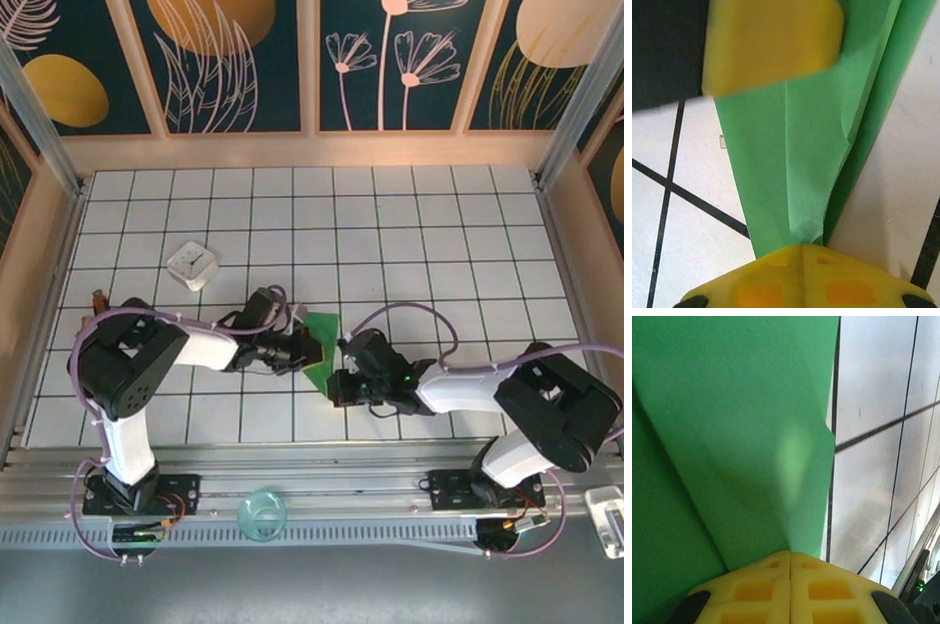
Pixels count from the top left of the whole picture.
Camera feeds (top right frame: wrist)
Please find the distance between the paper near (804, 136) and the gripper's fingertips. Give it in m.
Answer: 0.038 m
